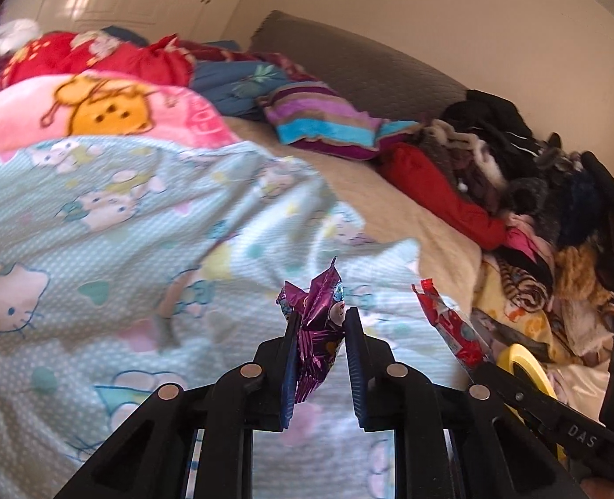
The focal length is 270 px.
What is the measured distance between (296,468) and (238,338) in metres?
0.11

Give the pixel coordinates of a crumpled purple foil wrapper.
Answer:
[317,328]

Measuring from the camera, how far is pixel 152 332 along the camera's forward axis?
0.15 meters

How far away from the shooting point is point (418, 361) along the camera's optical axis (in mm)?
249

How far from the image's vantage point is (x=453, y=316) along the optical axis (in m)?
0.17

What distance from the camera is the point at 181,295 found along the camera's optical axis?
7.74 inches

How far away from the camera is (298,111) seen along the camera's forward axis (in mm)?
609

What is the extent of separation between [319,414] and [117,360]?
0.14 metres

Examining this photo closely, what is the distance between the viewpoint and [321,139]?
2.172 ft

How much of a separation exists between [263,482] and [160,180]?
1.057 feet

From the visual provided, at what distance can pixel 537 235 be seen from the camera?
0.67m

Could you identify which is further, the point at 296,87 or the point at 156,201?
the point at 296,87

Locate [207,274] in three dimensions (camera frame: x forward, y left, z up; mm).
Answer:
(220, 86, -21)

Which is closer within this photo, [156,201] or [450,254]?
[156,201]

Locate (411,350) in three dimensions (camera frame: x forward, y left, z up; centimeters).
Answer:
(25.5, -10.9, -10.6)

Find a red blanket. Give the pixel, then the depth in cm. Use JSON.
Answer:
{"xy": [134, 64], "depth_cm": 43.0}

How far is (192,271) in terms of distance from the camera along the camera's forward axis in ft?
0.71

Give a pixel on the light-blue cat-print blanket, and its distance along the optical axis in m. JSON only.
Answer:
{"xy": [123, 240], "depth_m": 0.202}

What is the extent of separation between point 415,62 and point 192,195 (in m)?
1.65

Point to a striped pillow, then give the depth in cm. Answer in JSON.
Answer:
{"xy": [321, 121], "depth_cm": 63.7}

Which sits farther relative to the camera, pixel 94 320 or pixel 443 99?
pixel 443 99
